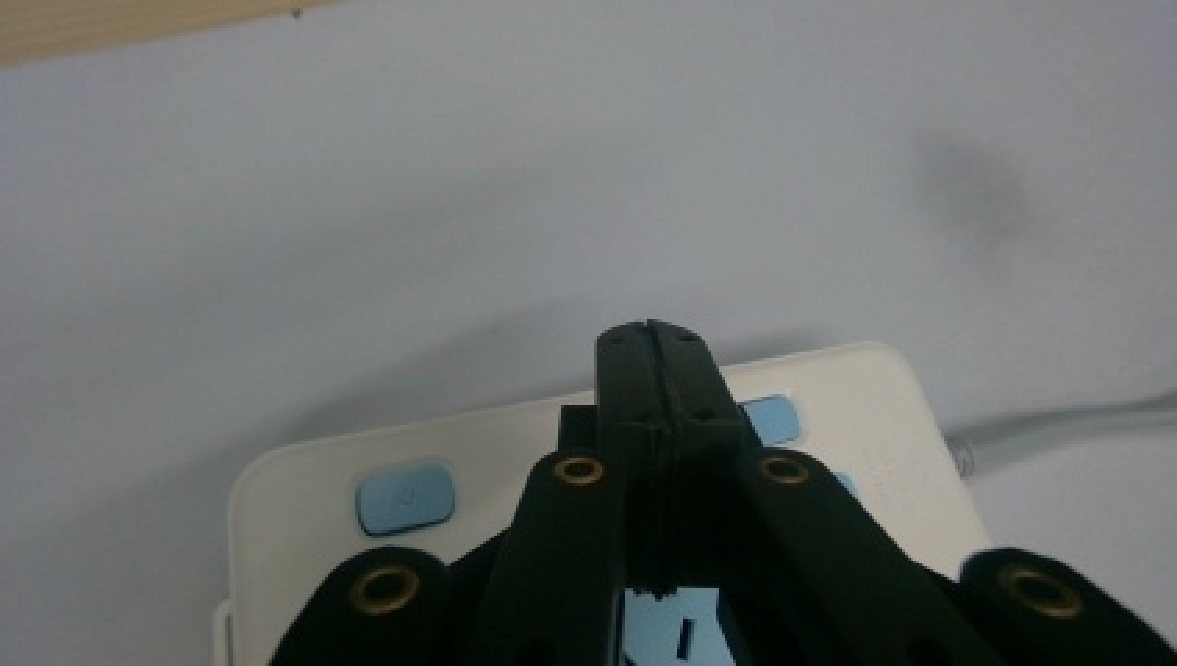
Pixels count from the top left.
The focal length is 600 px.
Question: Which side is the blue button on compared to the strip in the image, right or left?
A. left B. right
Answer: A

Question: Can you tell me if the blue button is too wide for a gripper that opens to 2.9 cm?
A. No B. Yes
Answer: A

